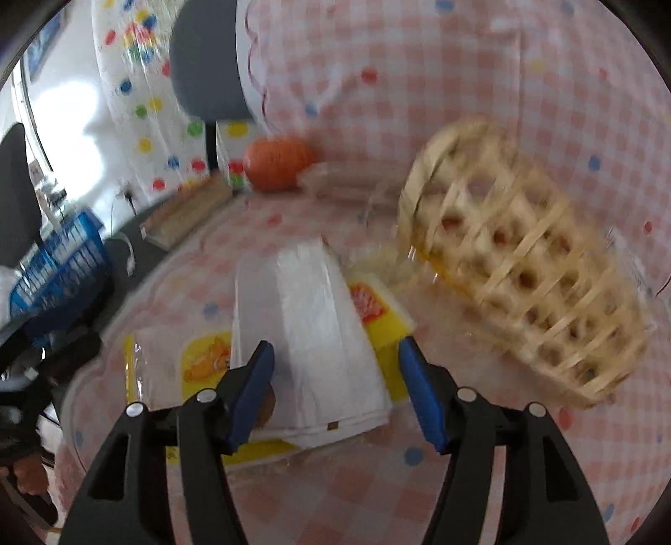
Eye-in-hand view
From the viewpoint of this photo, the yellow snack wrapper at (377, 310) is 5.3 inches away.
The estimated depth of pixel (527, 175) from the camera is 2.9 inches.
Of pixel (297, 103) and pixel (466, 179), nearest the camera position is pixel (466, 179).
As for pixel (416, 446) and pixel (444, 303), the farther away is pixel (444, 303).
Pixel (451, 241) lies at roughly 3.7 inches from the camera.
The 3D distance between pixel (416, 446) and pixel (527, 175) comes to 4.9 inches.
The camera is separated from pixel (133, 269) by 8.1 inches.
Taking depth into account, pixel (444, 303) and the yellow snack wrapper at (377, 310) are 1.8 inches apart.
